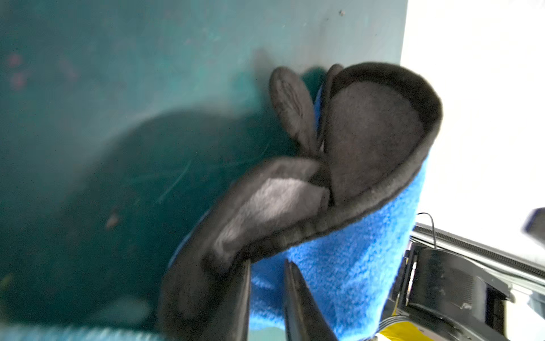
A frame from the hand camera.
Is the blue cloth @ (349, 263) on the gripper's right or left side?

right

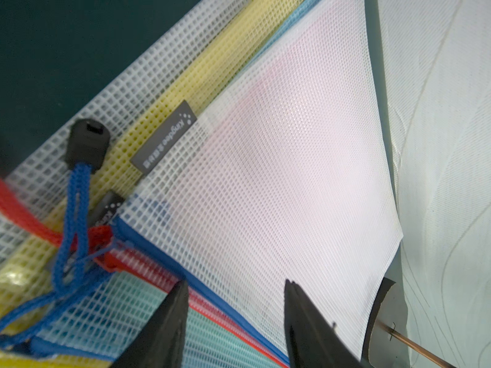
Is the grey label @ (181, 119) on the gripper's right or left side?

left

